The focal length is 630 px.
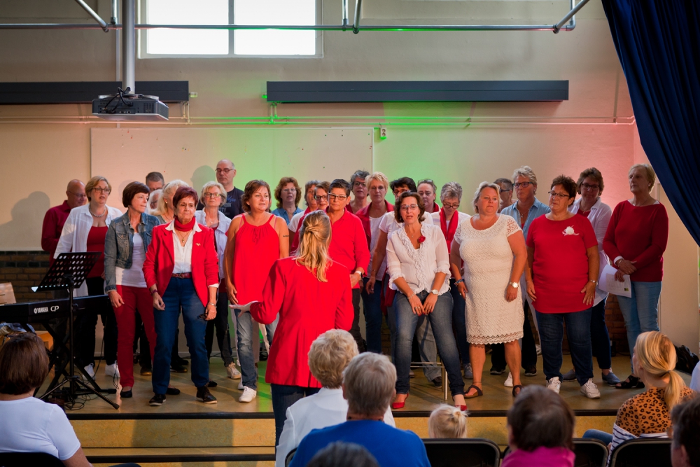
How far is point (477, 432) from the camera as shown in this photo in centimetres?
416

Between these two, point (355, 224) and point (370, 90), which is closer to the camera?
point (355, 224)

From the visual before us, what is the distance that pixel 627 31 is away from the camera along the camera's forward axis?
3.19m

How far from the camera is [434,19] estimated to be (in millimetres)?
6711

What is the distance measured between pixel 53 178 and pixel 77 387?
3026 mm

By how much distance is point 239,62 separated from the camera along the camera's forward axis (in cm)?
670

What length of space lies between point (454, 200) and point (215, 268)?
1.94 meters

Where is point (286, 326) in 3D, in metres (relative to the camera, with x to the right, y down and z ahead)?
(-0.32, 0.48, 3.21)

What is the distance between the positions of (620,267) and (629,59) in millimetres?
1853

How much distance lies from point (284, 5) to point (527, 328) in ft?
14.0

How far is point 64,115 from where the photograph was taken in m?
6.64

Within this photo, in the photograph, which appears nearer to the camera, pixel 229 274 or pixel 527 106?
pixel 229 274

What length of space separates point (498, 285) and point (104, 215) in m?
3.17

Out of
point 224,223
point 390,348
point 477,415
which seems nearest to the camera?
point 477,415

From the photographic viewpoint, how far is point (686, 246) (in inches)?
238

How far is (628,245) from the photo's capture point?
4.65 metres

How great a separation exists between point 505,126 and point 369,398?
5.32 m

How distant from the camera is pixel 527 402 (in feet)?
5.64

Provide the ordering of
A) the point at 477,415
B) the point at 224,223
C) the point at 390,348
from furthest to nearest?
the point at 390,348 → the point at 224,223 → the point at 477,415

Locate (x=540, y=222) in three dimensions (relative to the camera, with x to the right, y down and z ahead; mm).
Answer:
(1382, -76, 4551)

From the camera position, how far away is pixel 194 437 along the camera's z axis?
13.6 ft

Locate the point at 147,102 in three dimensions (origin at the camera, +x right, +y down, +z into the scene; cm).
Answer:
(-156, -101, 482)
